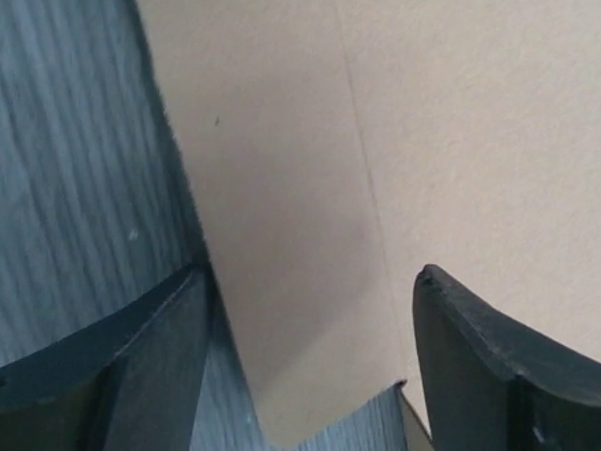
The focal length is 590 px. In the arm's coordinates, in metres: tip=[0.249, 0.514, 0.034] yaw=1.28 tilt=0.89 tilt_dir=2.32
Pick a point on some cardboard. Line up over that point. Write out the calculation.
Cardboard: at (498, 67)
Going straight down, the gripper lands at: (277, 263)
Gap right in the image ≈ 0.080 m
Gap up in the image ≈ 0.057 m
Image right, in the arm's axes = (cos(yaw), sin(yaw)) = (cos(1.28), sin(1.28)) = (0.287, 0.958)
Image up, in the arm's axes = (-sin(yaw), cos(yaw)) = (-0.958, 0.287)
Move = gap right * image right + gap up * image up = 0.080 * (0.287, 0.958) + 0.057 * (-0.958, 0.287) = (-0.032, 0.093) m
Goal = tip + move = (0.249, 0.514) + (-0.032, 0.093) = (0.217, 0.607) m
Distance to move = sqrt((-0.032)^2 + 0.093^2) = 0.098 m
Already lined up (within 0.02 m)? 0.098 >= 0.02, so no
